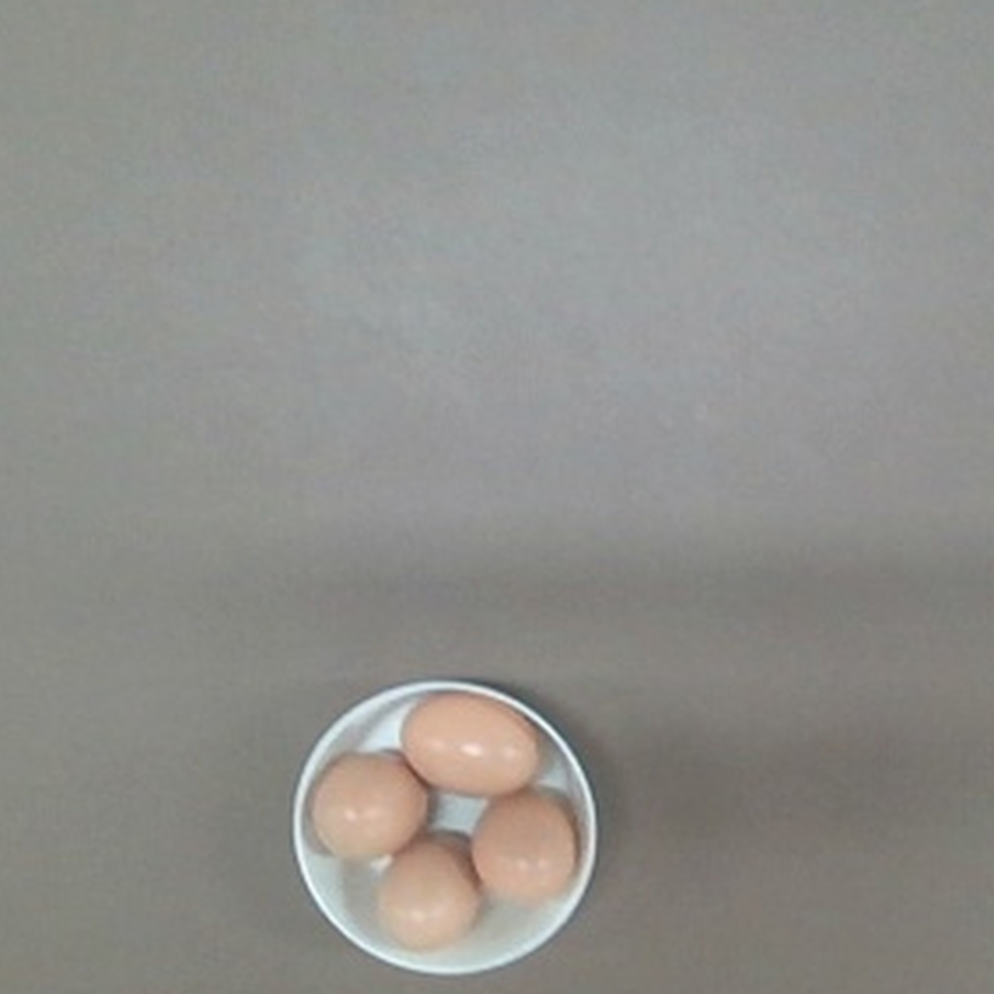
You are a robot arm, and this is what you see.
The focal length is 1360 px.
Would lifting the bowl at (341, 887) straight up in the picture leave it on the right side of the image?

No

If only the left half of the picture were kept, would the part of the bowl at (341, 887) be cropped out?

No

